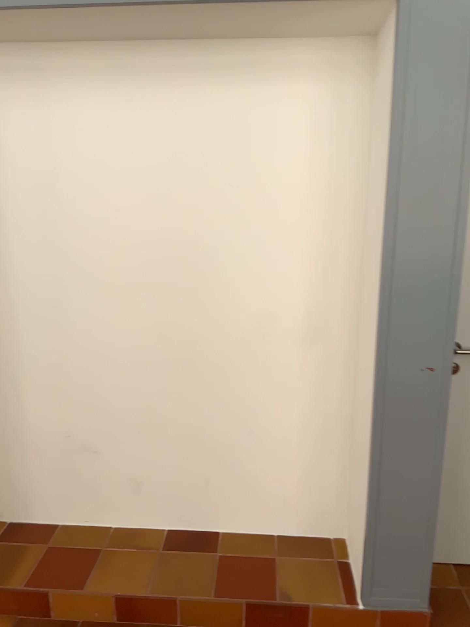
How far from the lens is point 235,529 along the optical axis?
235cm

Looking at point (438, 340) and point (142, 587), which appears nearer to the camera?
point (438, 340)

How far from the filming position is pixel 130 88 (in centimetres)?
196

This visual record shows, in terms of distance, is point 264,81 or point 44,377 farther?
point 44,377

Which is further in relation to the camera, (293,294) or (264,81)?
(293,294)

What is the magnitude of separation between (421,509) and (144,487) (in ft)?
3.86

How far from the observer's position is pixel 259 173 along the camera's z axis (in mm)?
2006

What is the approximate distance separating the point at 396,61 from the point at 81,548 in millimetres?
2188

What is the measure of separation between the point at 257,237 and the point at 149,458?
3.55 ft

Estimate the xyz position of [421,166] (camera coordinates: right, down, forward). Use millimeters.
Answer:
(571, -427, 1582)

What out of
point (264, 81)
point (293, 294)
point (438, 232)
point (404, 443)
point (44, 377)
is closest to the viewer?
point (438, 232)

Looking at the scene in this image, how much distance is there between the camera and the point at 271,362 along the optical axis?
217 cm

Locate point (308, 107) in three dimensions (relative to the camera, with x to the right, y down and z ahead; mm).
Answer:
(279, -745, 1944)

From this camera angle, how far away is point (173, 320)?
215 cm

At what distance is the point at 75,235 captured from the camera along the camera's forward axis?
2.10 m

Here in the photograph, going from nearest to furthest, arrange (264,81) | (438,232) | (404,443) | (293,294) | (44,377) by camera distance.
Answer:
(438,232) → (404,443) → (264,81) → (293,294) → (44,377)

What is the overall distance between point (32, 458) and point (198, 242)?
124 cm

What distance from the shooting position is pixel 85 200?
2.06 m

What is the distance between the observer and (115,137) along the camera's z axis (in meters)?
2.00

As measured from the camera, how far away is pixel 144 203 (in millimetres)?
2053

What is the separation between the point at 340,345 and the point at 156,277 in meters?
0.80

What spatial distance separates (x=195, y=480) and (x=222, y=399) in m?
0.41

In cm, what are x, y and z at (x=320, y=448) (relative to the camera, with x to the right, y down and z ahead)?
(37, 61, 224)
